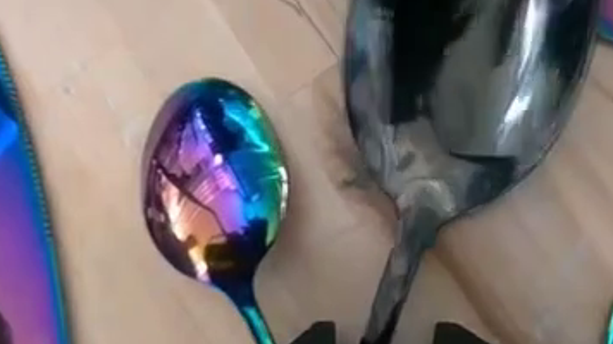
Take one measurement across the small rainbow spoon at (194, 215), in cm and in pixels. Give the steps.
Actual span ≈ 2.6 cm
Opposite edges: (144, 212), (281, 221)
Span in the image = √((281 − 144)² + (221 − 212)²) = 137 px
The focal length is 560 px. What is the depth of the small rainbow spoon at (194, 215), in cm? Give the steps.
Depth = focal length × actual span ÷ span in the image = 560 × 2.6 ÷ 137 = 10.6 cm
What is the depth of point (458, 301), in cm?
10.5
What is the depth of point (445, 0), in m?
0.089
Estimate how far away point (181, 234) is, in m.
0.103
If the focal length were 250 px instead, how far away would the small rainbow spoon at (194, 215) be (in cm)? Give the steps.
Depth = focal length × actual span ÷ span in the image = 250 × 2.6 ÷ 137 = 4.7 cm
